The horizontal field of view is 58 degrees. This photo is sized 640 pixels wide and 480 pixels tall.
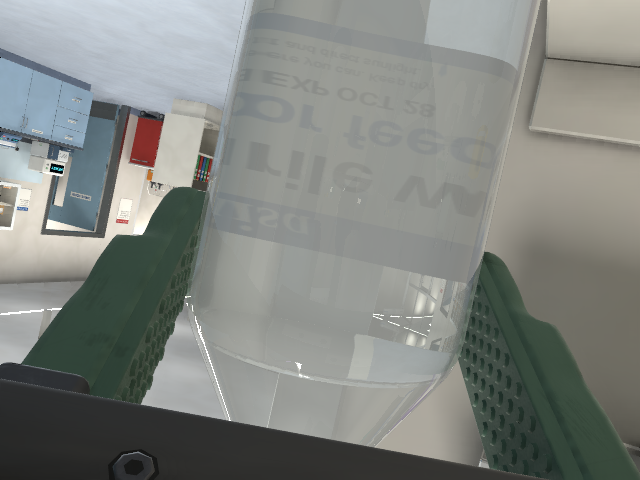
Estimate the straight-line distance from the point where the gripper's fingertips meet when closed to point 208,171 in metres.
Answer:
7.716

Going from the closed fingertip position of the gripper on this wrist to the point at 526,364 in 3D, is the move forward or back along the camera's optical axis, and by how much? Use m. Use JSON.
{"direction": "back", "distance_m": 0.042}

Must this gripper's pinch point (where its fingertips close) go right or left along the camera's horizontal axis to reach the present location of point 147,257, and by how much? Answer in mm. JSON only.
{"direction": "left", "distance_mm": 37}

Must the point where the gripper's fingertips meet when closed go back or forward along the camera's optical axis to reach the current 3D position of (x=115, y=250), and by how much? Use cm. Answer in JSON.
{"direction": "back", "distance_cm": 4.1}

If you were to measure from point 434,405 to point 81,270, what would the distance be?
9473 mm

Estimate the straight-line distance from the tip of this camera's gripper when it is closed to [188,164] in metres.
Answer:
7.322

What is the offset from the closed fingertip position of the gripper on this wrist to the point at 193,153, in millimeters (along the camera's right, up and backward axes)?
(-1583, 1084, -7051)

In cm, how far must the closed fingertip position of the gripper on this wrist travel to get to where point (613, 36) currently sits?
35.7

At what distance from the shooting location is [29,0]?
4173mm

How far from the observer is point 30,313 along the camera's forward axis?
6708 mm

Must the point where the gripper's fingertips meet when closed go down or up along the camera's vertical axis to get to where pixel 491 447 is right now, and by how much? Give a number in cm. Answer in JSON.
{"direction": "down", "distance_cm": 3.7}

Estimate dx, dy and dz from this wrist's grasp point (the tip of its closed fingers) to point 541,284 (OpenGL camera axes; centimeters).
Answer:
(18.1, -3.4, -32.7)

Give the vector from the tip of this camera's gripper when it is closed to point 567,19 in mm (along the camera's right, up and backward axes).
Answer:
(166, 155, -243)

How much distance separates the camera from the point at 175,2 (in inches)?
136.91

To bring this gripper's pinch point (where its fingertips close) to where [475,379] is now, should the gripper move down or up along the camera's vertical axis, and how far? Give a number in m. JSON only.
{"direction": "down", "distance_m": 0.027}

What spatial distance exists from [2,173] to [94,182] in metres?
2.006

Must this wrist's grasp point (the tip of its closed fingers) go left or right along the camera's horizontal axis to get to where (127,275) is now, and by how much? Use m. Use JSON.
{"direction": "left", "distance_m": 0.038}

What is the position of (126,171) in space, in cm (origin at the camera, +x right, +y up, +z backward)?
(-321.9, 114.0, -959.6)

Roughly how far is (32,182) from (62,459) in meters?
8.830

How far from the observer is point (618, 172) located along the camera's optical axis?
1.516 feet
